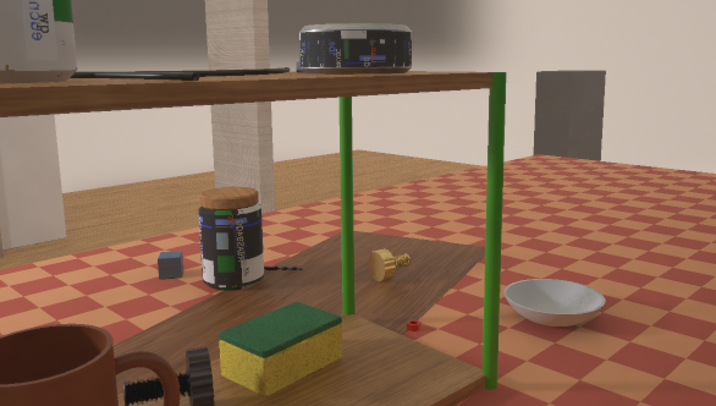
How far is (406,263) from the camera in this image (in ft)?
2.667

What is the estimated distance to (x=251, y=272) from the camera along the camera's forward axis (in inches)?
30.64

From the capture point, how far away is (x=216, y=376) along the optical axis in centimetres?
54.6

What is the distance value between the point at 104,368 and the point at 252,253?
0.403 meters

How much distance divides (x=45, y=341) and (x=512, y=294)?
0.466m

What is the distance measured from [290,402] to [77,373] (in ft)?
0.613

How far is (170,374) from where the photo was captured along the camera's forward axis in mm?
410

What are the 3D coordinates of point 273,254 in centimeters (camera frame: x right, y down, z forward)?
(-12.0, 7.3, 91.7)

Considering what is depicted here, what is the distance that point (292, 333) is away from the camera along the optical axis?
1.744 ft

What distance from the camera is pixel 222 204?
2.467ft

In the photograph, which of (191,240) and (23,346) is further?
(191,240)

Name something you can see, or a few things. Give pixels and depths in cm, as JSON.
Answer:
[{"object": "bowl", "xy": [554, 301], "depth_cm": 71.1}, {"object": "bolt", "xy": [188, 382], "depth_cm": 47.7}]

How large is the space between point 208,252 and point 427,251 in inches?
12.39

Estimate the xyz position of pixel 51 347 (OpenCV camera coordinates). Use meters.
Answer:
(-0.194, 0.092, 0.417)

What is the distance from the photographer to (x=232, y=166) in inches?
86.62

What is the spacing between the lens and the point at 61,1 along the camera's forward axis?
0.332 m
